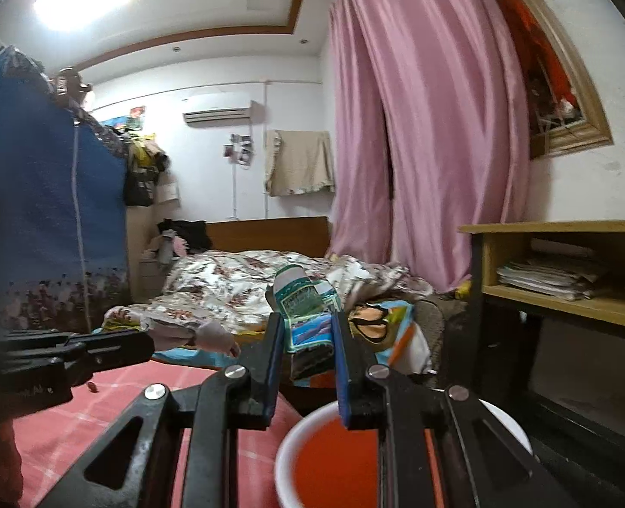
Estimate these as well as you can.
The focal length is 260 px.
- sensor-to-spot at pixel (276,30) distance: 2303 mm.
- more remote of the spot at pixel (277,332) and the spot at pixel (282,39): The spot at pixel (282,39).
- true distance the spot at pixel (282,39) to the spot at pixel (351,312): 3346 mm.
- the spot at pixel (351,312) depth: 1005 mm.
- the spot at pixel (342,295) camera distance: 1042 mm.
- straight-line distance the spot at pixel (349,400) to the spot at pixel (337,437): 298 mm.
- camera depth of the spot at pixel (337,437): 292 mm.
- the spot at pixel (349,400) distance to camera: 73 mm.
